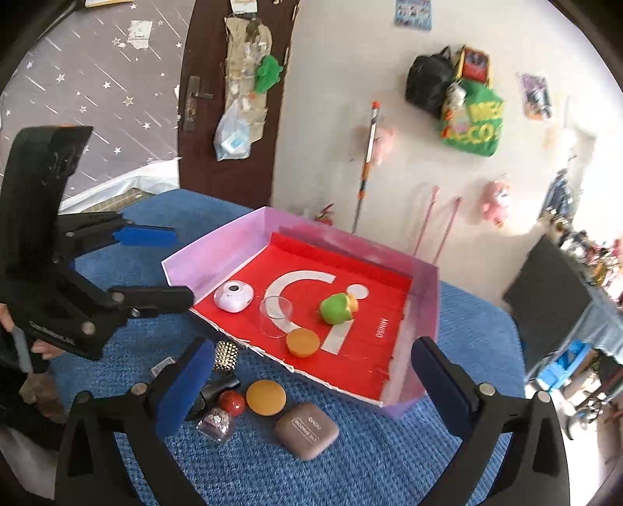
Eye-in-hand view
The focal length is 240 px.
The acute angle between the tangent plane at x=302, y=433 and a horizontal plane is 2 degrees.
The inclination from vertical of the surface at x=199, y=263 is 7 degrees.
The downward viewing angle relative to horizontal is 33 degrees.
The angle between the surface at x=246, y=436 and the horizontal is 0 degrees.
